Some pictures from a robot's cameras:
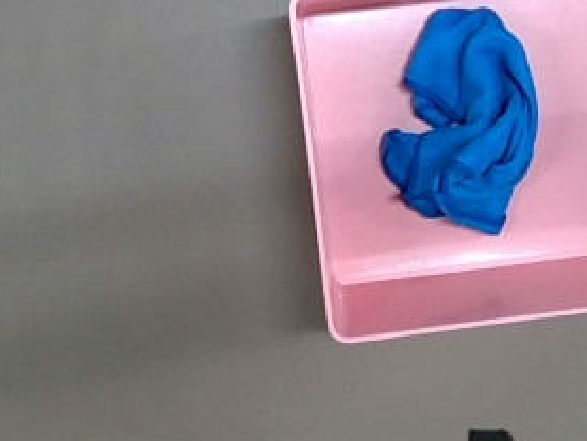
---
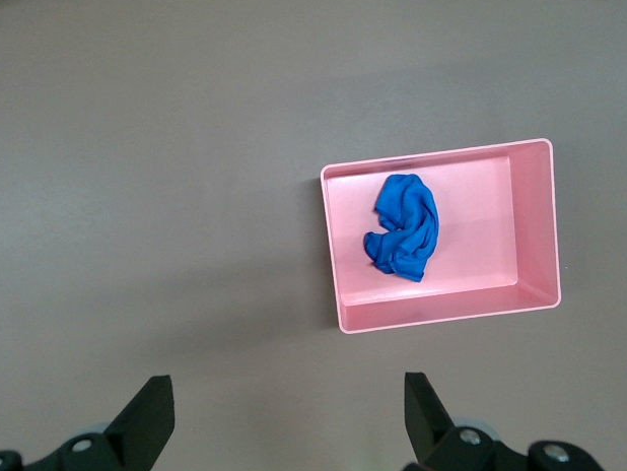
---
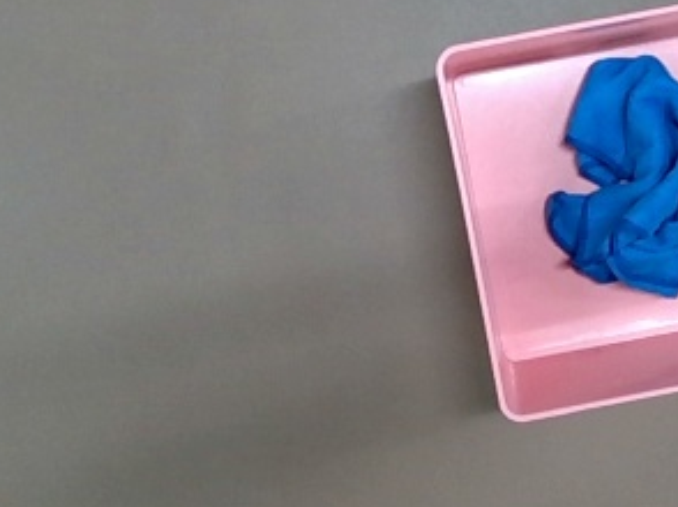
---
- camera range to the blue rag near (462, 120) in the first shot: 613mm
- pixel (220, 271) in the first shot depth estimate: 656mm
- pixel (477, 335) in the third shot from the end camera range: 672mm
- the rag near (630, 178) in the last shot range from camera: 602mm
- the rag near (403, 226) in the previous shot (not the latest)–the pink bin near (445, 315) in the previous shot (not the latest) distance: 147mm
